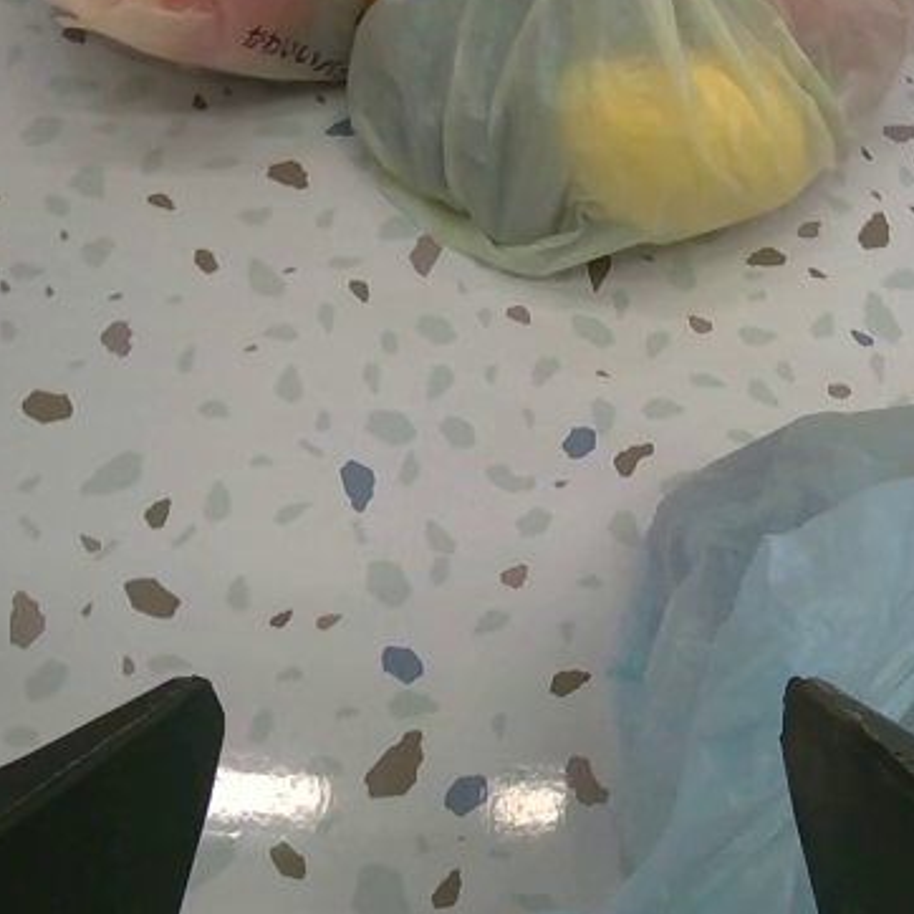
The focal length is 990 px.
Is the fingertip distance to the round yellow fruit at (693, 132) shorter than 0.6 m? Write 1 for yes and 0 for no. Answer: 1
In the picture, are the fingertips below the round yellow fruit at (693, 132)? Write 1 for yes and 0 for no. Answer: 1
